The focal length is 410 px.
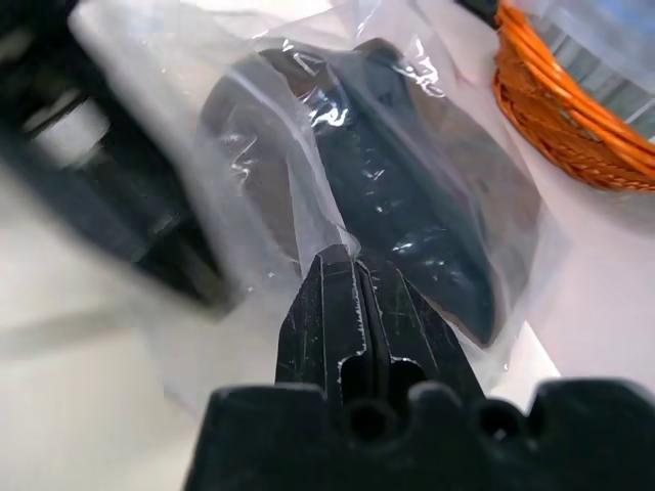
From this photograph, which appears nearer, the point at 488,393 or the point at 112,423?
the point at 112,423

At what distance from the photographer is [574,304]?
281 millimetres

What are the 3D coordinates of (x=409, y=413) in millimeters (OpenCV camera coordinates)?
(12, 24, 57)

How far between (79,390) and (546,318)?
26.1cm

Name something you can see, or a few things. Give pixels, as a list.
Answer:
- cap [408, 194]

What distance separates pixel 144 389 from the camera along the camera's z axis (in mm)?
157

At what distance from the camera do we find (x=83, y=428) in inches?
5.66

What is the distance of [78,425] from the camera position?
0.14 metres

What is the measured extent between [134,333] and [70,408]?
0.112ft

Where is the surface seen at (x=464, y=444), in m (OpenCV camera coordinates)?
(0.018, 0.025, 0.051)

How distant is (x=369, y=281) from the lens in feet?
0.26

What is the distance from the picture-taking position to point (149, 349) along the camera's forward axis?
165 mm

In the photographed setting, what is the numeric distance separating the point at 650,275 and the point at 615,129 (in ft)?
0.45

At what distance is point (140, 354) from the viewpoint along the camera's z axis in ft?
0.54

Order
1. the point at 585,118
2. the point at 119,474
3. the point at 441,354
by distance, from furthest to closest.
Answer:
the point at 585,118, the point at 119,474, the point at 441,354

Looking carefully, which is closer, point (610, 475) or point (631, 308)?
point (610, 475)

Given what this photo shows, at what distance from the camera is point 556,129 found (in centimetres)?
33.0
